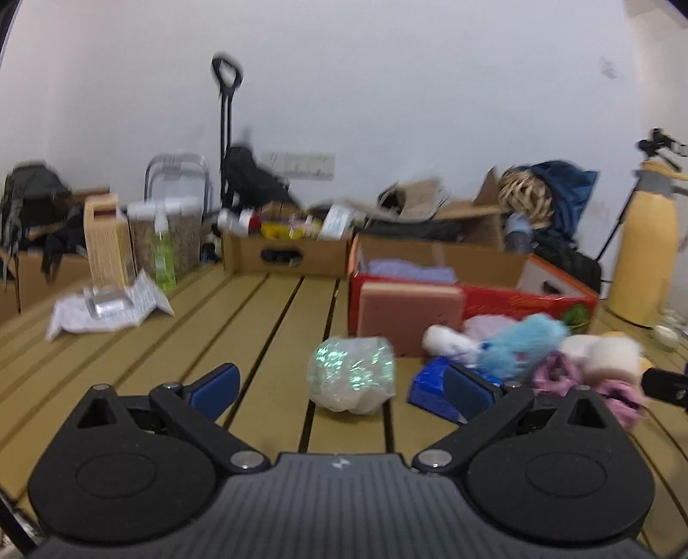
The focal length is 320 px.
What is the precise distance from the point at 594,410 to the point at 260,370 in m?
0.259

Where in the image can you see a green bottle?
[164, 254]

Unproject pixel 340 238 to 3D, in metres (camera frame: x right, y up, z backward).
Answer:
(-0.003, 0.078, -0.507)

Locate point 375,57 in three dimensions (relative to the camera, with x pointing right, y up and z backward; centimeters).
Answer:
(11.1, 77.8, -88.2)

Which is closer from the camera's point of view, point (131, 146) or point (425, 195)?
point (425, 195)

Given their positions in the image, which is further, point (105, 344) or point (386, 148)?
point (386, 148)

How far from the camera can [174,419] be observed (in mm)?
73

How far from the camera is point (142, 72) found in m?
0.891

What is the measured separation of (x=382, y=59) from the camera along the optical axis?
2.901ft

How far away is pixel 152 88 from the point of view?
92.0 cm

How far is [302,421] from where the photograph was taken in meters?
0.221

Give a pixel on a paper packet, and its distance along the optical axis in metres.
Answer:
[108, 303], 0.358 metres

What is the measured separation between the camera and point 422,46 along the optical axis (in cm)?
85.5

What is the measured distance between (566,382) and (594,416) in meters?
0.179

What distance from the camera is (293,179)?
1045mm

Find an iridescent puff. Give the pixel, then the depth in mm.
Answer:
(351, 374), 206 mm

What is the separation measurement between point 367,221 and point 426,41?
2.512 feet

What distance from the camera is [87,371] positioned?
230 millimetres

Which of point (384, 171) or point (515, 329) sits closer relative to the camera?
point (515, 329)

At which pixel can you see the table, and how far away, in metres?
(129, 357), 0.264 metres

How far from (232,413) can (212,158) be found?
3.445 feet
